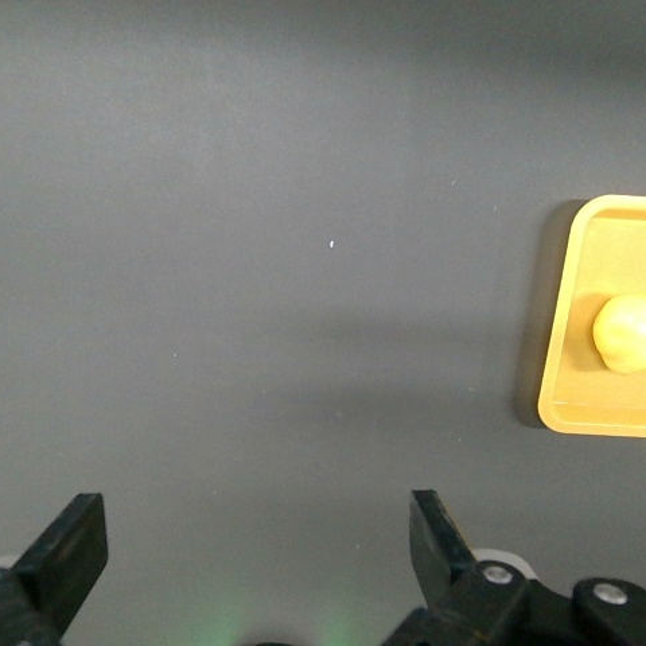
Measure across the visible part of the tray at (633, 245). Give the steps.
True size ≈ 26.8 cm
Edges: (627, 434), (640, 196)
Size in the image = √((640 - 627)² + (434 - 196)²) = 238 px
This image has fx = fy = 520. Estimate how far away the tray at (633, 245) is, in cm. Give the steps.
Distance = focal length × true size / size in the image = 520 × 26.8 / 238 = 58.6 cm
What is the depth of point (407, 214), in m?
0.559
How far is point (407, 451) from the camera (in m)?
0.631
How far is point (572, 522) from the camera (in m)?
0.653
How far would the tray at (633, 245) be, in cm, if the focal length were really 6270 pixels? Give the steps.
Distance = focal length × true size / size in the image = 6270 × 26.8 / 238 = 706.0 cm
